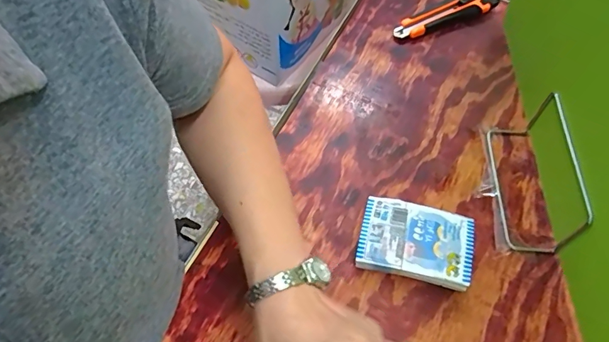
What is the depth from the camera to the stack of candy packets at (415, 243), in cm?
43.2
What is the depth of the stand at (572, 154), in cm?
44.8
